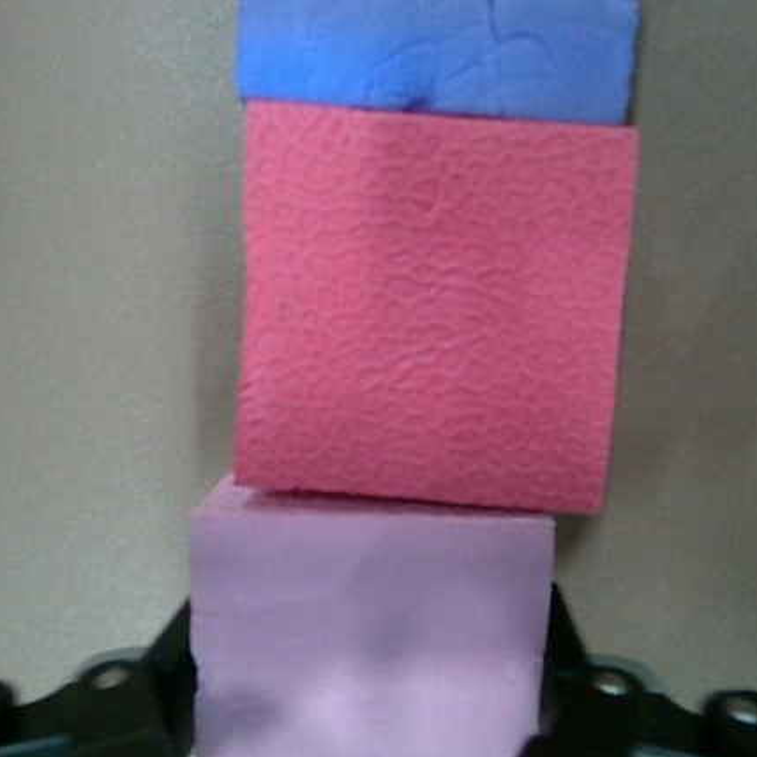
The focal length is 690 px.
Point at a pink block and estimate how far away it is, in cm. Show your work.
Position in the image: (438, 258)
Edges: (415, 497), (443, 117)
Span in pixels = √((443 - 415)² + (497 - 117)²) = 381 px
Actual span ≈ 5.9 cm
Depth = focal length · actual span / span in pixels = 690 · 5.9 / 381 = 10.7 cm
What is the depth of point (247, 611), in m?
0.12
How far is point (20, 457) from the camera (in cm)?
16.7
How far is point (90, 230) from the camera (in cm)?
16.0
